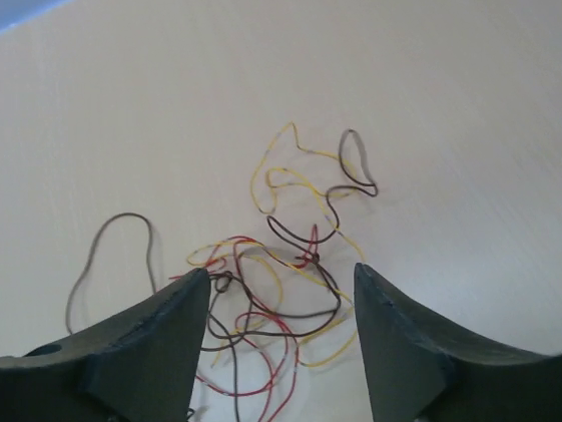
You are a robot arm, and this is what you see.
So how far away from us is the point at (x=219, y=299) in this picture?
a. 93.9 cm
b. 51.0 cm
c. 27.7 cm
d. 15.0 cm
c
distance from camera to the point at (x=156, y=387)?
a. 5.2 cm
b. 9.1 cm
b
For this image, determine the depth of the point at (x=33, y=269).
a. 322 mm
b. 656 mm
a
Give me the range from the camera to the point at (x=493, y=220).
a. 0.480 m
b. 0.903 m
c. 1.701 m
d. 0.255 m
d
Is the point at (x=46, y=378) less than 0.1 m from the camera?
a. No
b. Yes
b
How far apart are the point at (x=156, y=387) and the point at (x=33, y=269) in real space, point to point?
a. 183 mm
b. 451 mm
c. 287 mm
c
